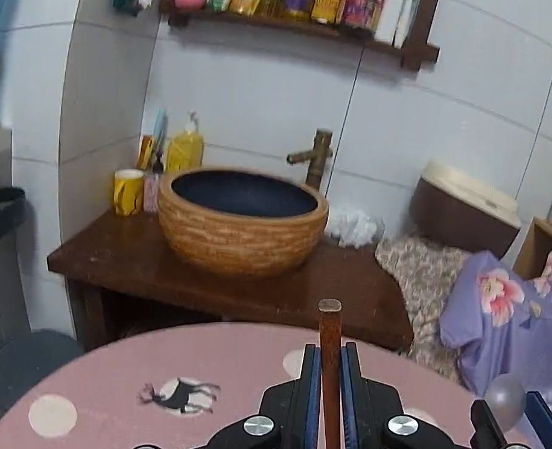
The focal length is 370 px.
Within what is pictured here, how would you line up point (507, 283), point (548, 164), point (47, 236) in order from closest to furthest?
point (507, 283) → point (47, 236) → point (548, 164)

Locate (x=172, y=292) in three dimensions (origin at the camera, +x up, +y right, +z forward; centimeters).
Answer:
(-12.7, -20.2, 68.4)

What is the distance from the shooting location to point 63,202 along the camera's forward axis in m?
0.742

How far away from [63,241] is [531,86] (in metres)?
1.352

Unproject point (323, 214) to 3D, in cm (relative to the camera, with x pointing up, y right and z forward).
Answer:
(2.1, 10.0, 78.0)

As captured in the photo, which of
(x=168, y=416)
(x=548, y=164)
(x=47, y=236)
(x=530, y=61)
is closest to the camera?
(x=168, y=416)

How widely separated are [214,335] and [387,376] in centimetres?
28.9

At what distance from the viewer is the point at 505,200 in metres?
0.833

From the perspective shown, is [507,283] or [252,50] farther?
[252,50]

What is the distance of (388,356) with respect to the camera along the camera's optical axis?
1.920 ft

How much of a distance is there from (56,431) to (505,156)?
125.0 cm

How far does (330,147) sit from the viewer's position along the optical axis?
3.384 feet

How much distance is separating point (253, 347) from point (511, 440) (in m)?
0.438

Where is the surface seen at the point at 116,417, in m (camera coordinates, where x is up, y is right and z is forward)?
(-0.233, -0.212, 0.391)

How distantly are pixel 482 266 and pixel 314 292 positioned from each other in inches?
14.54

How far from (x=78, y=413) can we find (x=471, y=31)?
48.44 inches

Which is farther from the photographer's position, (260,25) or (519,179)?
(519,179)

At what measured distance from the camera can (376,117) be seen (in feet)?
3.242

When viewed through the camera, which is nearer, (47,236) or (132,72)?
(47,236)

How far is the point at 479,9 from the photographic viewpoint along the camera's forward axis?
0.827m

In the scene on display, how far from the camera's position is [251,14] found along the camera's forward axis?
0.839 metres

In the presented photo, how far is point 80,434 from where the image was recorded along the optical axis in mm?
351

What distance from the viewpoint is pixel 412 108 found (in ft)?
3.167
